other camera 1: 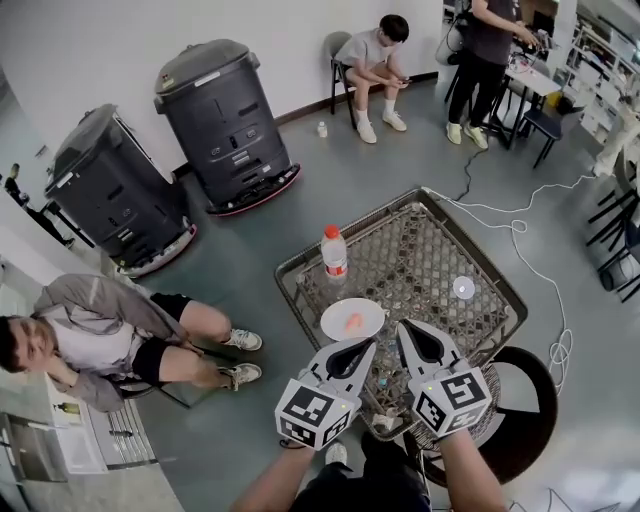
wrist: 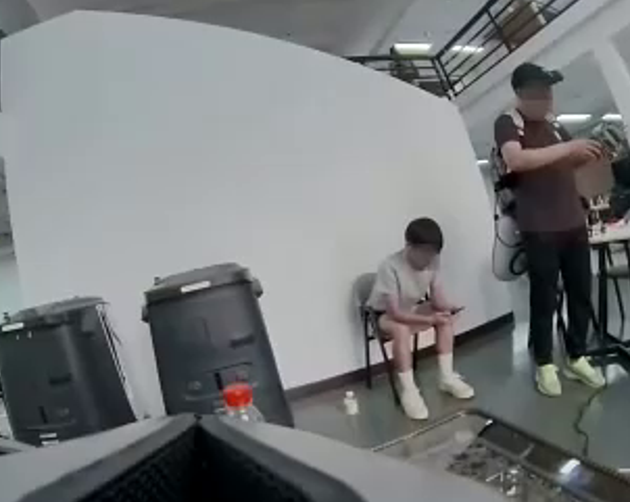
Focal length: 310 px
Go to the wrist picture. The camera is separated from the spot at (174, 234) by 6.3 feet.
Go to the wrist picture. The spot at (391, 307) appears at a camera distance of 6.2 feet.
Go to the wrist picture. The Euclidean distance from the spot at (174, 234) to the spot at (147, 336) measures 2.3 feet.
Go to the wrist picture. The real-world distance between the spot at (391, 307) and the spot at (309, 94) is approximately 5.4 feet.
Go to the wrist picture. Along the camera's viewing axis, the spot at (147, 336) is 5.9 feet out.
